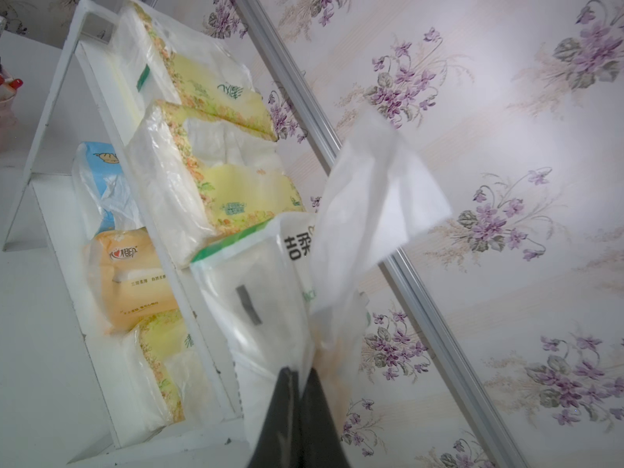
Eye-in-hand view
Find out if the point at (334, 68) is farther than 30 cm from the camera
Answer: Yes
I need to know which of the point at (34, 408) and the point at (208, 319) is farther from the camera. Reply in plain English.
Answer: Of the point at (34, 408) and the point at (208, 319), the one with the larger depth is the point at (34, 408).
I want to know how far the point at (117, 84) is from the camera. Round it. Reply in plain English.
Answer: Seen from the camera, the point at (117, 84) lies at a depth of 19 cm.
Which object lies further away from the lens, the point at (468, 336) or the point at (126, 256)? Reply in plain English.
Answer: Checking the point at (468, 336) against the point at (126, 256), the farther from the camera turns out to be the point at (468, 336).
